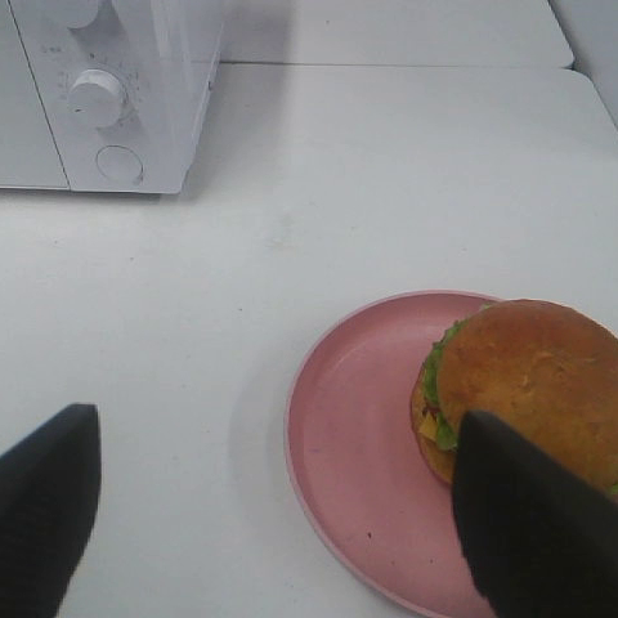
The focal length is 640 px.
> How wide is the round button located at (119, 164), for grasping purposes (centimetres)?
3.5 centimeters.
> Identify whichever of the microwave located at (70, 95) and the burger located at (533, 363) lies farther from the camera.
(a) the burger
(b) the microwave
b
> How wide is the dial knob located at (95, 93) where the fingers would close on it?
(a) 1.9 centimeters
(b) 3.9 centimeters
(c) 1.3 centimeters
(d) 2.7 centimeters
b
> What is the distance between the pink plate located at (374, 501) and the microwave located at (70, 95), measured point to point?
(a) 33.1 centimeters
(b) 46.8 centimeters
a
